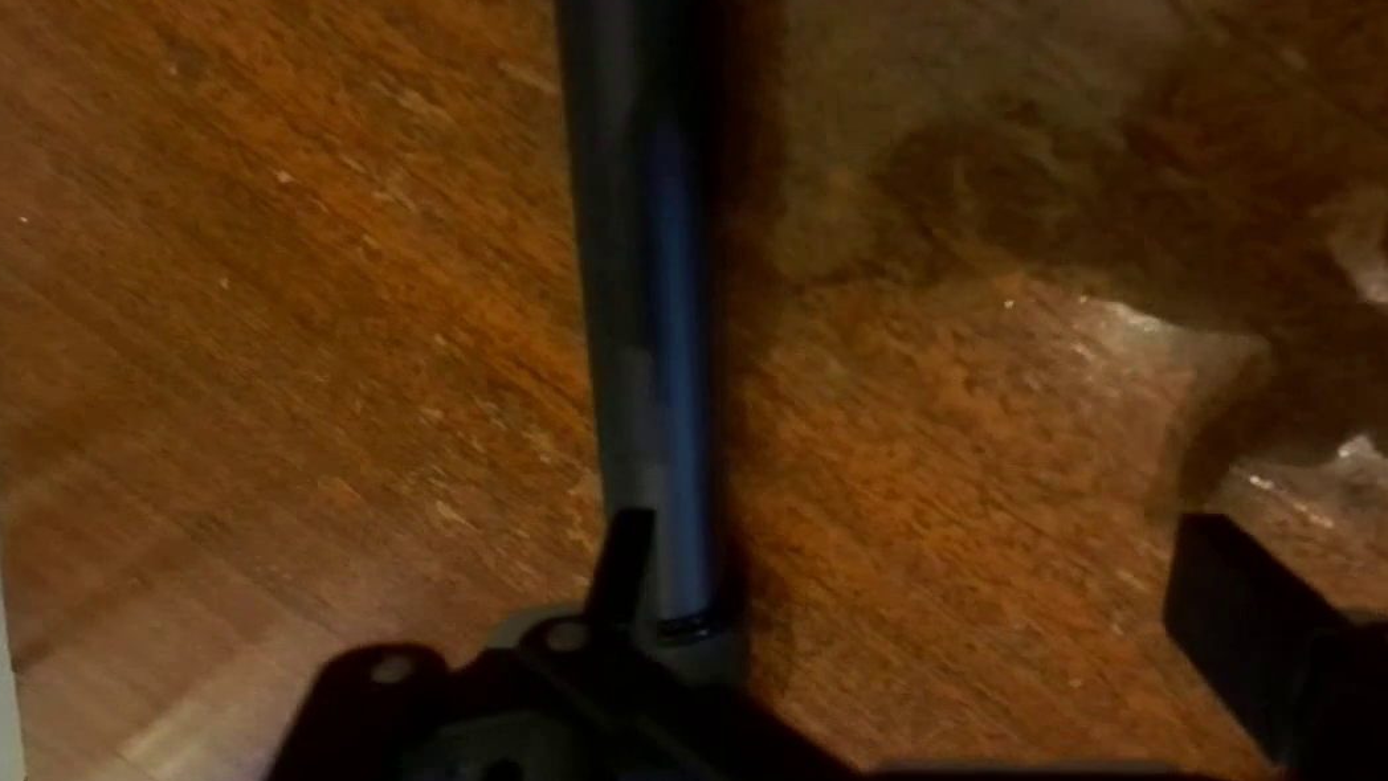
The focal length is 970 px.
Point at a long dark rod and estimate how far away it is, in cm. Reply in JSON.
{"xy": [629, 20], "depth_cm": 15.5}
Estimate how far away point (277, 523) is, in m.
0.295
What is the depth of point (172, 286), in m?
0.257
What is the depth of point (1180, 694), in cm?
19.4
